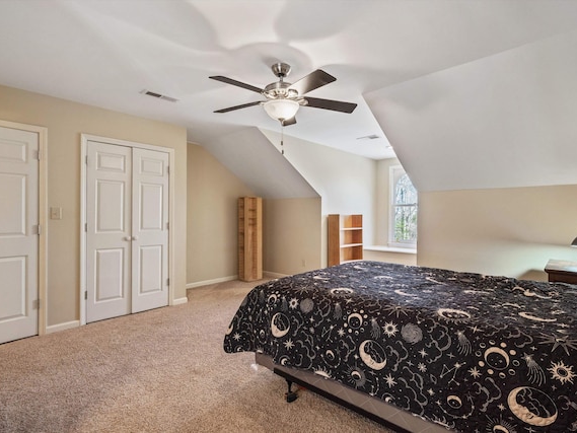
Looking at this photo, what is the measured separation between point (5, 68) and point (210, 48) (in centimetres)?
193

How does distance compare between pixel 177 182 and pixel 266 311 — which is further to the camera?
pixel 177 182

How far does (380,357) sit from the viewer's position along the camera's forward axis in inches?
61.3

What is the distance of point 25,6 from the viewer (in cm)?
198

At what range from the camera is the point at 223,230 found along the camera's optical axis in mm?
5759

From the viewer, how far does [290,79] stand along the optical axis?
279cm

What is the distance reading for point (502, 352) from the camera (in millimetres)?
1228

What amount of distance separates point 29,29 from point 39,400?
2584 millimetres

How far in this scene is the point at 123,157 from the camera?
3833mm

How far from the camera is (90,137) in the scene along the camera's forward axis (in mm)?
3578

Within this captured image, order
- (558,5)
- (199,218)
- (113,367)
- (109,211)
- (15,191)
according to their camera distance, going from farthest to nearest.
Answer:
(199,218) → (109,211) → (15,191) → (113,367) → (558,5)

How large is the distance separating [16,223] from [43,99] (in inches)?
52.2

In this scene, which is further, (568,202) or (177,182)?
(177,182)

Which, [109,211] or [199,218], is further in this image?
[199,218]

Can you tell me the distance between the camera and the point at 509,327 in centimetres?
131

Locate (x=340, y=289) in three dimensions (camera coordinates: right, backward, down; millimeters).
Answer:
(350, -2016, 491)

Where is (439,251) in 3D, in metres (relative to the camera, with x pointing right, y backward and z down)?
(2.17, -4.24, 0.51)

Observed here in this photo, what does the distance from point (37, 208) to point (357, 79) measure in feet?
11.6

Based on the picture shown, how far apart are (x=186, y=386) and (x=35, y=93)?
3319 millimetres

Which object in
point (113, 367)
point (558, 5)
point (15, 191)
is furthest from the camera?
point (15, 191)

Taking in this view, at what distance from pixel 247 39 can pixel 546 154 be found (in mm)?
3147

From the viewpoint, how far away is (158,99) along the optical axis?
3398 millimetres

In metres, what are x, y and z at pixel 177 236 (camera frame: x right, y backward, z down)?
(-1.57, -4.36, 0.29)
